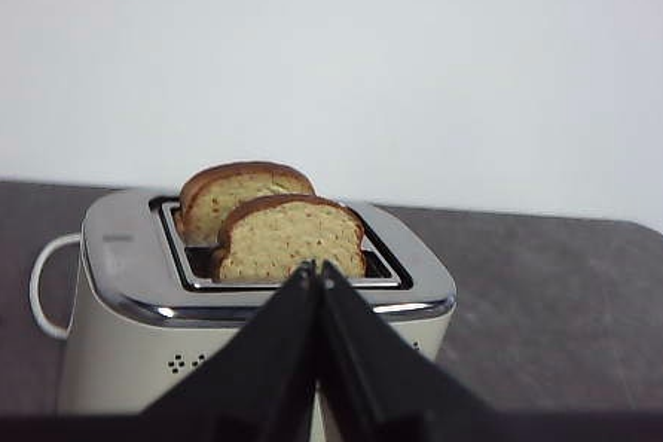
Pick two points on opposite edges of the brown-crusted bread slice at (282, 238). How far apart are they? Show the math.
Actual size ~ 9.8 cm
Edge pixels: (219, 238), (361, 238)
Apparent size = 361 - 219 = 142 px
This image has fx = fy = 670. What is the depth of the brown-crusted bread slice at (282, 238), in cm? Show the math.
Distance from the camera = focal length * actual size / apparent size = 670 * 9.8 / 142 = 46.2 cm
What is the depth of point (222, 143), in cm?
91.7
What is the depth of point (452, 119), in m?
1.020
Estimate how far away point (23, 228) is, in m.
0.742
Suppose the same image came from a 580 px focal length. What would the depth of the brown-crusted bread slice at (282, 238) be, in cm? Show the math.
Distance from the camera = focal length * actual size / apparent size = 580 * 9.8 / 142 = 40.0 cm
